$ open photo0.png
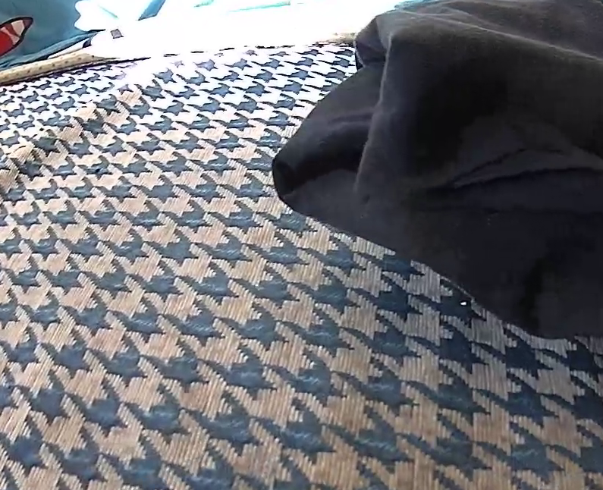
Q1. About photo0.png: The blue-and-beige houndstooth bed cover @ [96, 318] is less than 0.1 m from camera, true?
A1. No.

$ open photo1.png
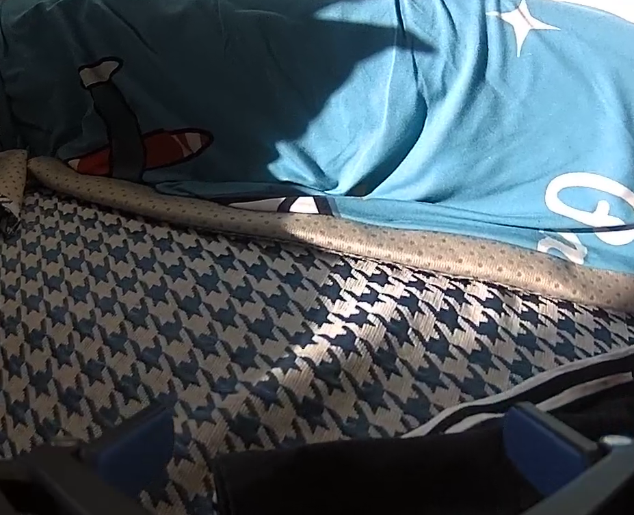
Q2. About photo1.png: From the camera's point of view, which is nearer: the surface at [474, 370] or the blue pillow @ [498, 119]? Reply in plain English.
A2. Should be the surface at [474, 370].

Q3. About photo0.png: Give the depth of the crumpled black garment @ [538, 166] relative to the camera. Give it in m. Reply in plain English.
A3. It's roughly 0.173 m from the lens.

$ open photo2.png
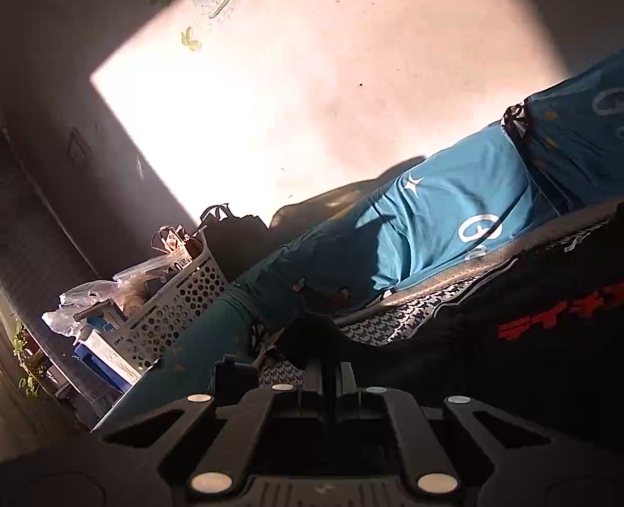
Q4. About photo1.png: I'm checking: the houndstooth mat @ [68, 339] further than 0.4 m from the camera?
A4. No.

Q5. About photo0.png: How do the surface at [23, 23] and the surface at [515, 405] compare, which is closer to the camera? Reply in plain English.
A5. Closer: the surface at [515, 405]

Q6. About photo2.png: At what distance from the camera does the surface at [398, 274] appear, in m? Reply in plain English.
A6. I'd say 0.678 m.

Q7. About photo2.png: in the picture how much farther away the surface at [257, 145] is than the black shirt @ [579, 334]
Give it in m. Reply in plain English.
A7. By about 0.518 m.

